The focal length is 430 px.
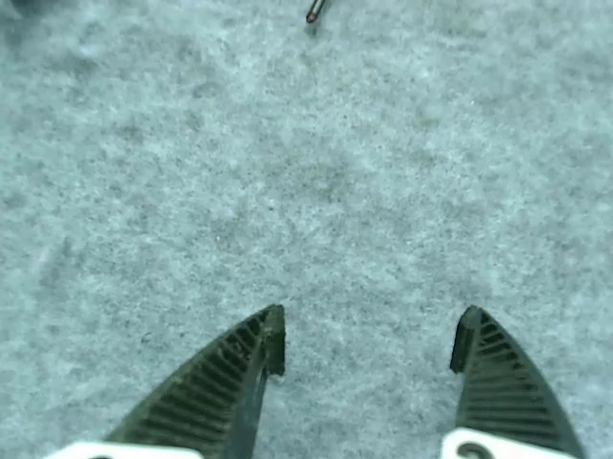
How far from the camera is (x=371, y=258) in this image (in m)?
0.134

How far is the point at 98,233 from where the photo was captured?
0.133 meters

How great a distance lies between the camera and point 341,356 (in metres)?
0.131

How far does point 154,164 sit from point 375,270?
0.252ft

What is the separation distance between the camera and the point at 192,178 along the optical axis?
0.136 m

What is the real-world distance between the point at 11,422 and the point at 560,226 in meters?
0.178

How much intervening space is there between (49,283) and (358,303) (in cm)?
9.4

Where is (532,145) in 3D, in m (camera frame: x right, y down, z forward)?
(0.069, -0.027, 0.141)

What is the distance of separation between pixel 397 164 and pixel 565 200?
0.055m

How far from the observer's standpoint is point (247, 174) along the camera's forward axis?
0.137m

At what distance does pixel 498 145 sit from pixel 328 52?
0.064m

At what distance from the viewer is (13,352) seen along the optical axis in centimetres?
12.8

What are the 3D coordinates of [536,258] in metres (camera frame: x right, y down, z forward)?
(0.069, 0.009, 0.136)

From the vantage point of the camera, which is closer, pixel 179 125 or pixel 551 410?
pixel 551 410

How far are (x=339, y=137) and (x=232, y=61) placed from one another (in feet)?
0.141

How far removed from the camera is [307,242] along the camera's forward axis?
0.135 metres

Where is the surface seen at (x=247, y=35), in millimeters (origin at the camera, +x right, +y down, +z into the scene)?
(-23, -64, 143)

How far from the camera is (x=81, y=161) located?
136 mm

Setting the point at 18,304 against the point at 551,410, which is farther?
the point at 18,304

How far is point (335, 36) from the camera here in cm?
14.4
